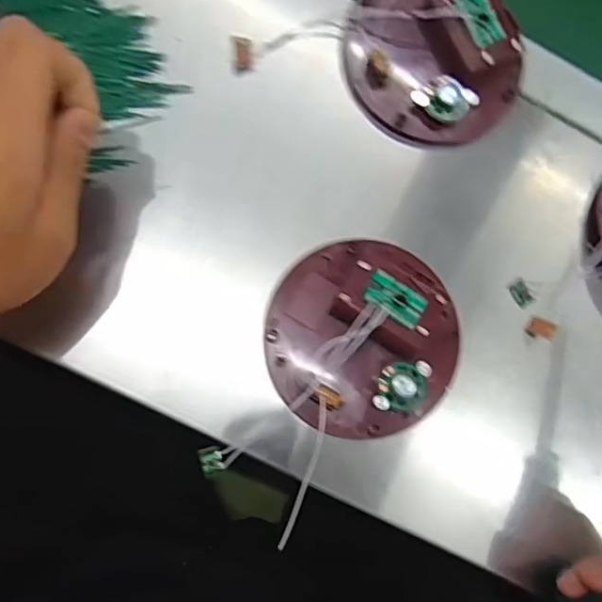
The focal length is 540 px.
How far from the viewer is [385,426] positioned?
0.326 metres

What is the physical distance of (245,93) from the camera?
14.80 inches

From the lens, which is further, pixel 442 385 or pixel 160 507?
pixel 160 507

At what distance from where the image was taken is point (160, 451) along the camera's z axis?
437 mm

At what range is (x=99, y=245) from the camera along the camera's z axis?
34.9 cm

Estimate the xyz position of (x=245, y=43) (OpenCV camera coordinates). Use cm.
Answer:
(-3.4, -15.7, 36.0)

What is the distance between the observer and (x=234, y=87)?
0.373 metres

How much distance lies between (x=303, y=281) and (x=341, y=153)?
106mm

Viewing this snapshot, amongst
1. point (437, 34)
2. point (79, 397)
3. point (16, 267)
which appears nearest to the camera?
point (16, 267)

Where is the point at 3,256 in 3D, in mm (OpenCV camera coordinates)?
(-133, -18, 253)

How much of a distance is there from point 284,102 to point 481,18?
0.137 metres

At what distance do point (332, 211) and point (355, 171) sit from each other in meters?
0.031

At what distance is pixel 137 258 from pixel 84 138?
12.8 centimetres

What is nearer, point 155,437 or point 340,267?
point 340,267

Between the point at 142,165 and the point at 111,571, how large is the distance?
28.1 cm

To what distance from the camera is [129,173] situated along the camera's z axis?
1.166ft

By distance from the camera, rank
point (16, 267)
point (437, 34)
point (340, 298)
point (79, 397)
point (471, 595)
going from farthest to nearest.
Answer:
1. point (471, 595)
2. point (79, 397)
3. point (437, 34)
4. point (340, 298)
5. point (16, 267)

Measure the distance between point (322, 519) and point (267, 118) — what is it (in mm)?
327

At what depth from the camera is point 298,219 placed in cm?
40.2

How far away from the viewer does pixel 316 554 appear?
0.440m

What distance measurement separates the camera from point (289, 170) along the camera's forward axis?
0.393 meters

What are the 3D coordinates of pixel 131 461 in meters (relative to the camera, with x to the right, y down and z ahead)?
(-0.134, 0.129, 0.422)
